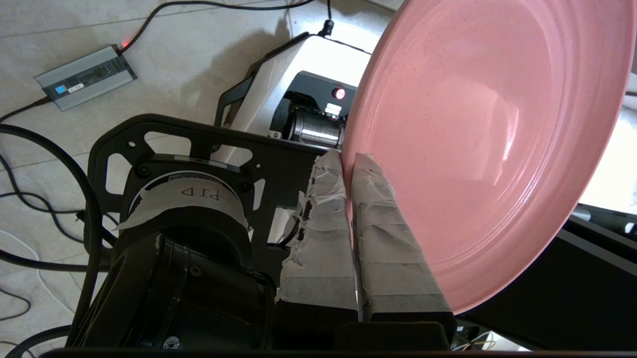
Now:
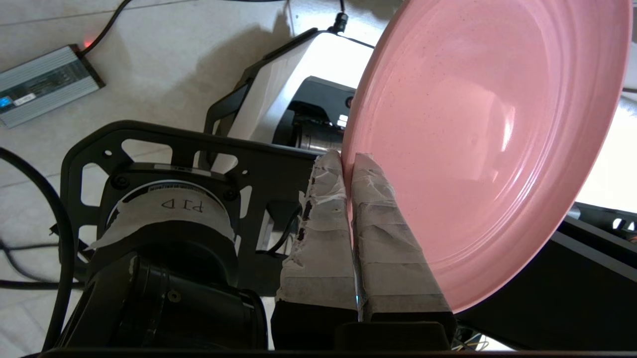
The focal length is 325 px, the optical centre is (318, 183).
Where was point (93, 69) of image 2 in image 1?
[128, 65]
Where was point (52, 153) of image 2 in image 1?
[92, 133]
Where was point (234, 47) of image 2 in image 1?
[242, 47]
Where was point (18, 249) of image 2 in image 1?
[63, 212]
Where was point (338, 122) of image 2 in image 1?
[326, 109]
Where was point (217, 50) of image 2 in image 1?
[228, 50]
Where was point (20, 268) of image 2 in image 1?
[62, 229]
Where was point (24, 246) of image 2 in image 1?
[67, 211]
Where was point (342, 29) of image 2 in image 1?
[329, 33]
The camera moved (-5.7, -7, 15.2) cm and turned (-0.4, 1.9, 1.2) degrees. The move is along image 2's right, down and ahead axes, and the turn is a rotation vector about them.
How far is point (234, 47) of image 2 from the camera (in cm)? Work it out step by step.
Same point in image 1: (242, 47)
Lens distortion: small
Without the rotation = (242, 47) rotated by (0.4, -1.9, -1.2) degrees = (227, 45)
Shift in x = 227 - 234 = -7 px, too small to triangulate
Estimated depth: about 81.0 cm
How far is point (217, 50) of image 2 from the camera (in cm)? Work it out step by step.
Same point in image 1: (228, 50)
Lens distortion: small
Without the rotation = (228, 50) rotated by (0.4, -1.9, -1.2) degrees = (213, 48)
Shift in x = 213 - 217 = -4 px, too small to triangulate
Estimated depth: about 80.0 cm
